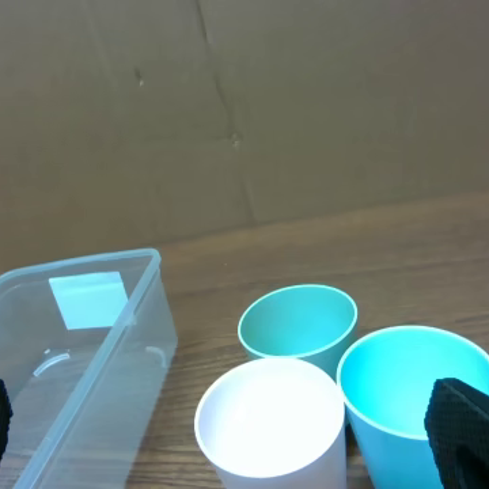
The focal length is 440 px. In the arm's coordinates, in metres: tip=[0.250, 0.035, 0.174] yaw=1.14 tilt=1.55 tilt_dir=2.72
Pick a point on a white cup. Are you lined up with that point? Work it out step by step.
White cup: pixel (272, 409)
Where the gripper would land if it went straight down: below the image
Error right in the image ≈ 0.002 m
Error up in the image ≈ 0.104 m
Image right, in the arm's axes = (cos(yaw), sin(yaw)) = (cos(1.14), sin(1.14)) = (0.418, 0.909)
Image up, in the arm's axes = (-sin(yaw), cos(yaw)) = (-0.909, 0.418)
Move = error right · image right + error up · image up = 0.002 · (0.418, 0.909) + 0.104 · (-0.909, 0.418) = (-0.094, 0.045) m
Goal = tip + move = (0.250, 0.035) + (-0.094, 0.045) = (0.156, 0.080) m
Length of the move = √((-0.094)² + 0.045²) = 0.104 m
Lined up (within 0.02 m)? 0.104 ≥ 0.02, so no
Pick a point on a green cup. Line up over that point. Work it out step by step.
Green cup: pixel (299, 323)
Where the gripper would land if it went straight down: below the image
Error right in the image ≈ 0.029 m
Error up in the image ≈ 0.198 m
Image right, in the arm's axes = (cos(yaw), sin(yaw)) = (cos(1.14), sin(1.14)) = (0.418, 0.909)
Image up, in the arm's axes = (-sin(yaw), cos(yaw)) = (-0.909, 0.418)
Move = error right · image right + error up · image up = 0.029 · (0.418, 0.909) + 0.198 · (-0.909, 0.418) = (-0.168, 0.109) m
Goal = tip + move = (0.250, 0.035) + (-0.168, 0.109) = (0.082, 0.144) m
Length of the move = √((-0.168)² + 0.109²) = 0.200 m
Already lined up (within 0.02 m)? 0.200 ≥ 0.02, so no
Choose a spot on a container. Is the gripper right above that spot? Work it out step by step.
Container: pixel (63, 330)
Where the gripper would land if it went straight down: below the image
Error right in the image ≈ -0.212 m
Error up in the image ≈ 0.309 m
Image right, in the arm's axes = (cos(yaw), sin(yaw)) = (cos(1.14), sin(1.14)) = (0.418, 0.909)
Image up, in the arm's axes = (-sin(yaw), cos(yaw)) = (-0.909, 0.418)
Move = error right · image right + error up · image up = -0.212 · (0.418, 0.909) + 0.309 · (-0.909, 0.418) = (-0.369, -0.064) m
Goal = tip + move = (0.250, 0.035) + (-0.369, -0.064) = (-0.119, -0.029) m
Length of the move = √((-0.369)² + (-0.064)²) = 0.375 m
Lined up (within 0.02 m)? 0.375 ≥ 0.02, so no
